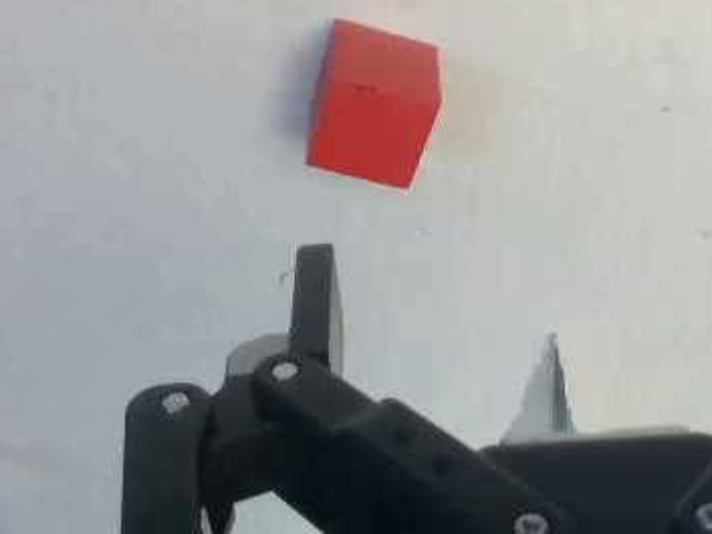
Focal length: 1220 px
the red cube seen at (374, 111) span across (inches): 2
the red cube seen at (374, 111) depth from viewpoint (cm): 54
